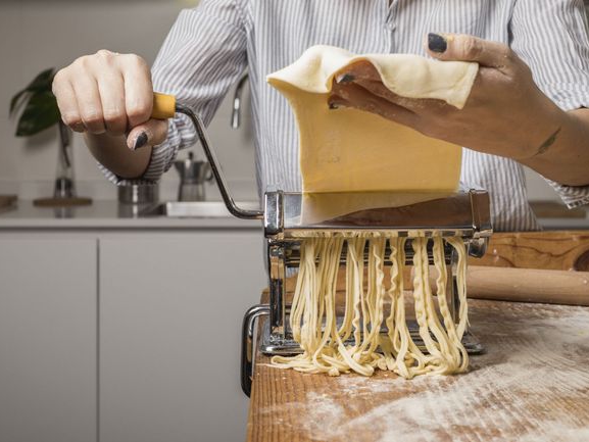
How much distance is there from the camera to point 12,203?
2584mm

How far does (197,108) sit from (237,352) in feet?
2.99

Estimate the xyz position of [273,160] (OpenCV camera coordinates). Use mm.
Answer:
(-35, -97, 1330)

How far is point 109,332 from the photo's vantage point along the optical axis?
211 centimetres

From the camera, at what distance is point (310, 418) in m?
0.68

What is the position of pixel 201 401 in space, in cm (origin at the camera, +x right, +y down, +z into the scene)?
(-24, 46, 211)

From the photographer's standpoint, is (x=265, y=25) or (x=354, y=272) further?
(x=265, y=25)

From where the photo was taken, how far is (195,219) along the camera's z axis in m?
2.11

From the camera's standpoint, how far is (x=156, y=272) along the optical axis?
2105mm

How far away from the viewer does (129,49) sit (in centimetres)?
272

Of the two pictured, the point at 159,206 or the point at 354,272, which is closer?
the point at 354,272

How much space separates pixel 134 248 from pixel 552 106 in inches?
58.5

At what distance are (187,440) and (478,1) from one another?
4.45ft

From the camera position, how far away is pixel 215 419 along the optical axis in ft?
6.95

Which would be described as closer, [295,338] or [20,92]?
[295,338]

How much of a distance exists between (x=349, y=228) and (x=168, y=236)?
135cm

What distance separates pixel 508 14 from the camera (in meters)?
1.27

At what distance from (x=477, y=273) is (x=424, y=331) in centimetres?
28

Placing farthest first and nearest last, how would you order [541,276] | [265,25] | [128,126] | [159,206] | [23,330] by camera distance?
[159,206]
[23,330]
[265,25]
[541,276]
[128,126]

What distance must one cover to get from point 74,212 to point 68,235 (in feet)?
0.52

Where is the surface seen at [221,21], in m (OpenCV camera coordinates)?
(-0.12, -0.32, 1.34)

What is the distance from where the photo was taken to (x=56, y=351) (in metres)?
2.11

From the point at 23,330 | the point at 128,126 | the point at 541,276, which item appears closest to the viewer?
the point at 128,126
